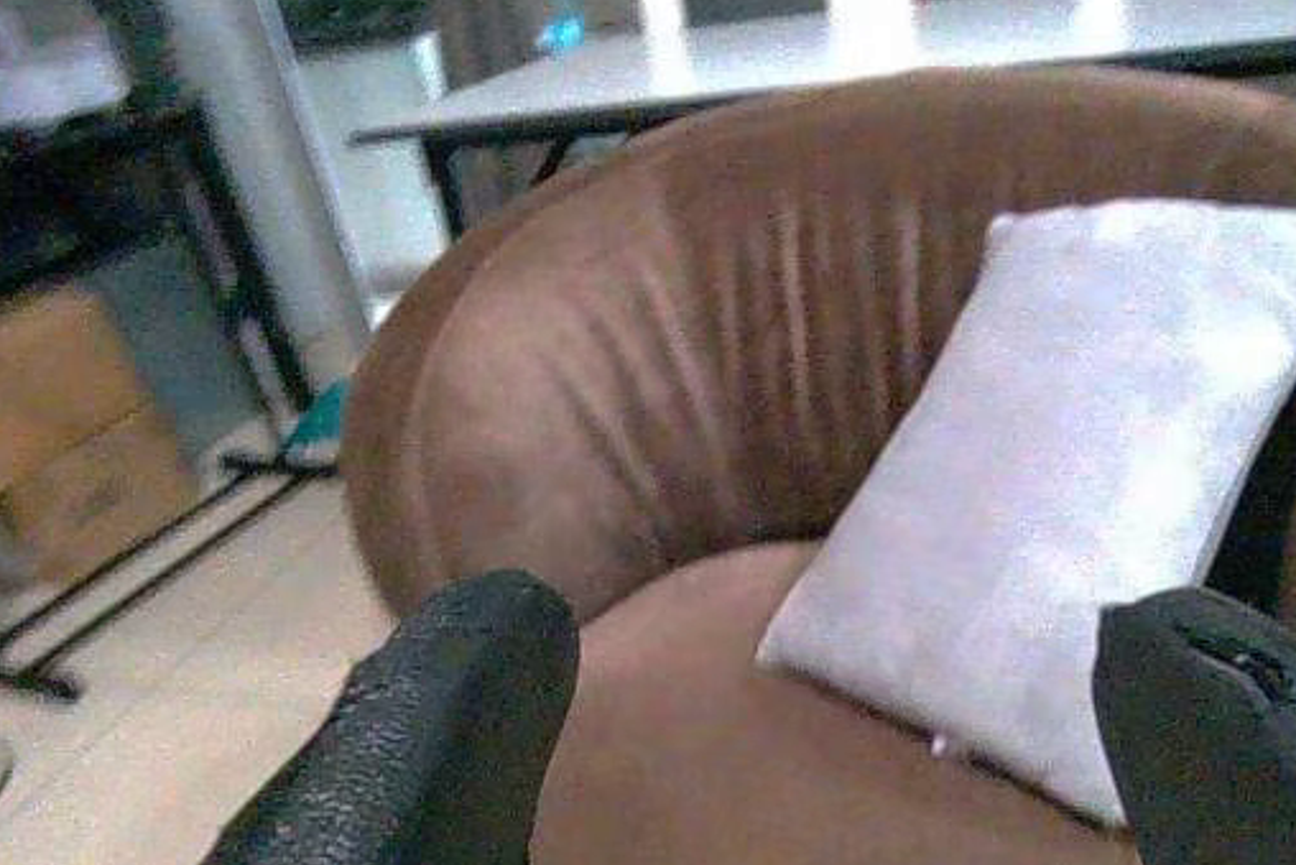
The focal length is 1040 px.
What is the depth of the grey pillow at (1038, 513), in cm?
69.2
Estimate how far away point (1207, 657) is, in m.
0.084
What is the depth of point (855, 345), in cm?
88.5
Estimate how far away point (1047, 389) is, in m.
0.653
